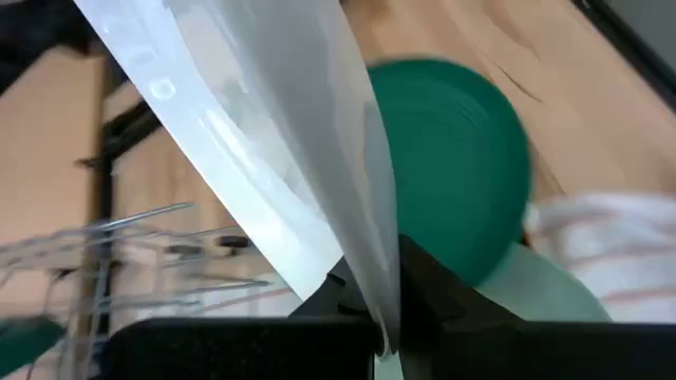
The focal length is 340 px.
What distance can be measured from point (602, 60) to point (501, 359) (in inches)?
15.66

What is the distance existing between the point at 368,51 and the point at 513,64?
19.3cm

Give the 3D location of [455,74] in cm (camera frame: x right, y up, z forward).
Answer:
(11.4, 11.8, 33.7)

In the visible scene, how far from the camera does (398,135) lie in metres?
0.35

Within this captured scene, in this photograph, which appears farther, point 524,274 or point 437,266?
point 524,274

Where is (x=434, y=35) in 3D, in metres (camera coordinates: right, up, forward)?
(0.119, 0.200, 0.432)

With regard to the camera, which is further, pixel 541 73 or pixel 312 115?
pixel 541 73

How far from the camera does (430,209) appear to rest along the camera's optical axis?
0.33 m

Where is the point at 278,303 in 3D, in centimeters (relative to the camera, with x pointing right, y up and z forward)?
(-7.3, -12.9, 39.8)

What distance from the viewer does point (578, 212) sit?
11.42 inches

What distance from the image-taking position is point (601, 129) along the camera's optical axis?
0.30 metres

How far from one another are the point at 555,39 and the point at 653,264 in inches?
9.34

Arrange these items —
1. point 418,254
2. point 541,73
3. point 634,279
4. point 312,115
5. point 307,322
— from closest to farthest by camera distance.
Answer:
point 307,322
point 312,115
point 418,254
point 634,279
point 541,73

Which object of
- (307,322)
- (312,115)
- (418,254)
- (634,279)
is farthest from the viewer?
(634,279)

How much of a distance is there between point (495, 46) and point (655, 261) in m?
0.26

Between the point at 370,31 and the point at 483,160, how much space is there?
0.28 m

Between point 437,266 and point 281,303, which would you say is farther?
point 281,303

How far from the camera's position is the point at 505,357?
0.124 ft

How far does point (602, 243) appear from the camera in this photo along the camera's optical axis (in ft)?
0.90

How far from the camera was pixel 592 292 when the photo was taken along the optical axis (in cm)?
26.7

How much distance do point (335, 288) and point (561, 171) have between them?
1.035 feet

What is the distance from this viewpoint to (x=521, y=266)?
285 mm

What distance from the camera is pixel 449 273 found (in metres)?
0.08
